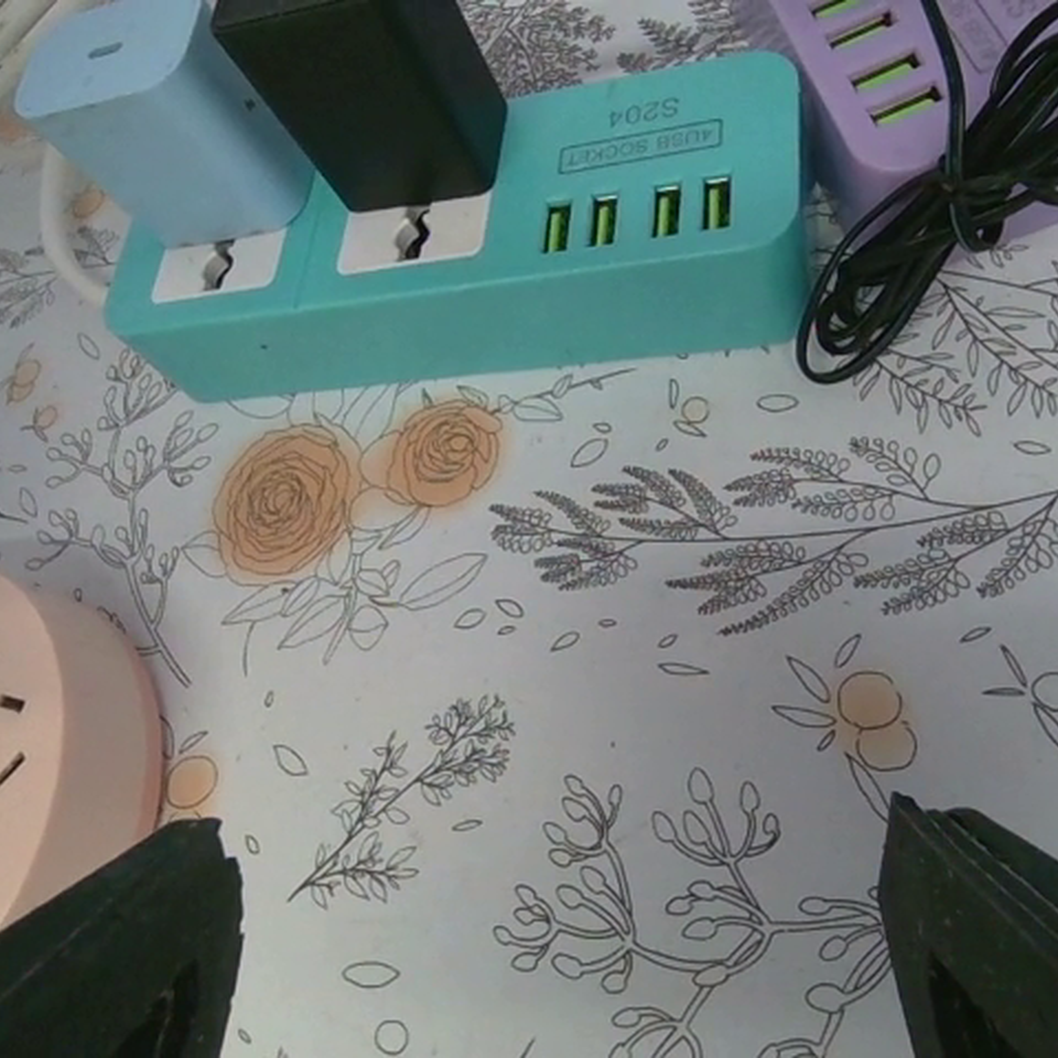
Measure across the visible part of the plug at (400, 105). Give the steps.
Actual size ≈ 4.6 cm
Opposite edges: (272, 105), (505, 105)
Size in the image = 505 - 272 = 233 px
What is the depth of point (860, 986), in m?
0.15
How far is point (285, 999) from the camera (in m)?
0.17
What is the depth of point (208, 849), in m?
0.09
